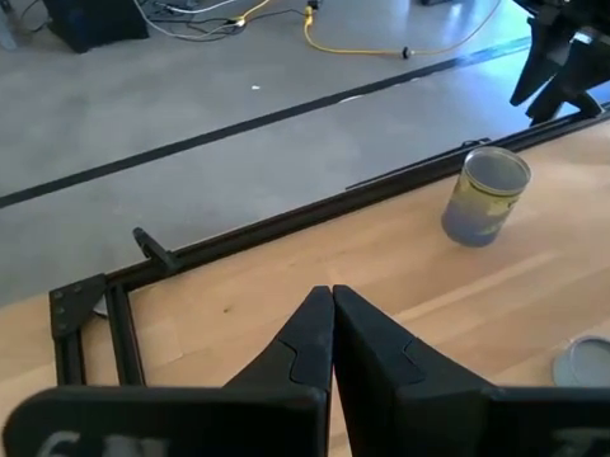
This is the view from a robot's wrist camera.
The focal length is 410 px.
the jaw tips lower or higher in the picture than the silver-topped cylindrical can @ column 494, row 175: Lower
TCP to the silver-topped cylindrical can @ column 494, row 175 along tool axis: 34.5 cm
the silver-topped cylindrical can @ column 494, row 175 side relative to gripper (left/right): Right
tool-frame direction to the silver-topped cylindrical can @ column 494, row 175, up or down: Down
